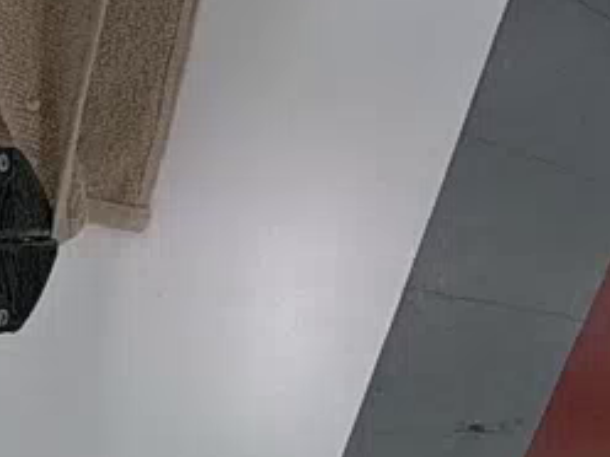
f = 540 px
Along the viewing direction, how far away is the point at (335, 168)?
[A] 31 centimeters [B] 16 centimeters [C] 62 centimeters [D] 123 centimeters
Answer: A
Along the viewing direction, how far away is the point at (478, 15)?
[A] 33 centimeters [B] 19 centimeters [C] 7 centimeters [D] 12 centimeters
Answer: A
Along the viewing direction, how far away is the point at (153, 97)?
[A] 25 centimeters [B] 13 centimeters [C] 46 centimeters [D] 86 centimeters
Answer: A
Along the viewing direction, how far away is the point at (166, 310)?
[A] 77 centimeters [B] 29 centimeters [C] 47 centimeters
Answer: B
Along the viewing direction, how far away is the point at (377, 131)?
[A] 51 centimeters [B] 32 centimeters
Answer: B
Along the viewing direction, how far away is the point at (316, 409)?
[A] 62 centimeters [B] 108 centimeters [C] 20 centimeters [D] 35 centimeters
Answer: D
